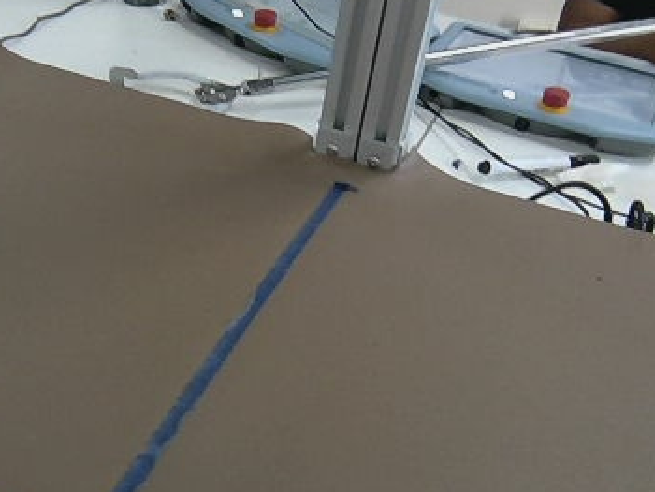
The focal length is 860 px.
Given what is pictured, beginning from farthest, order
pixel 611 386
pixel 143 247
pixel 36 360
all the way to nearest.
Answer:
pixel 143 247
pixel 611 386
pixel 36 360

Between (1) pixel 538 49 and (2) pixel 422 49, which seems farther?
(1) pixel 538 49

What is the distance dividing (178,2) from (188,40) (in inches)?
5.22

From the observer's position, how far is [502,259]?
57.7 cm

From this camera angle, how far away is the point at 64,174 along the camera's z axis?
586mm

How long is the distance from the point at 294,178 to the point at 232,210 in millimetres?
65

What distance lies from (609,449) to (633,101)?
0.688 meters

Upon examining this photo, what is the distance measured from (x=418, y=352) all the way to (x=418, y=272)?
8.0 centimetres

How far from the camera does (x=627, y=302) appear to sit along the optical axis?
1.824 feet

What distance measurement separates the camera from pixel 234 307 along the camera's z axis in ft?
1.616

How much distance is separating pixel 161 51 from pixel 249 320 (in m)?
0.641

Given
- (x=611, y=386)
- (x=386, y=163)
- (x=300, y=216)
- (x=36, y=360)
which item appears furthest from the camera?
(x=386, y=163)

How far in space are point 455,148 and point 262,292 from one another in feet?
1.533

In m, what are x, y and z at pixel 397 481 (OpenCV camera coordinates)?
(0.033, 0.110, 0.403)

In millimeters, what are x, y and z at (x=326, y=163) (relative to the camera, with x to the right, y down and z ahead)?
(-1, -61, 645)

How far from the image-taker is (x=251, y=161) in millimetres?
636

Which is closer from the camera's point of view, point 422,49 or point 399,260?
point 399,260

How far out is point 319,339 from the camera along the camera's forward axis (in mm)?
480

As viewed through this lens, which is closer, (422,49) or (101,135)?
(422,49)

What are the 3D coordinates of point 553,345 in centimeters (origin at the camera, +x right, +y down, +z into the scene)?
(13.0, 5.8, 50.8)

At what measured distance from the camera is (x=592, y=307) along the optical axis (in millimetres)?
545

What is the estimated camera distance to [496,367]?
0.483 m

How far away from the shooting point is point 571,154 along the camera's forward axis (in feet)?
3.123
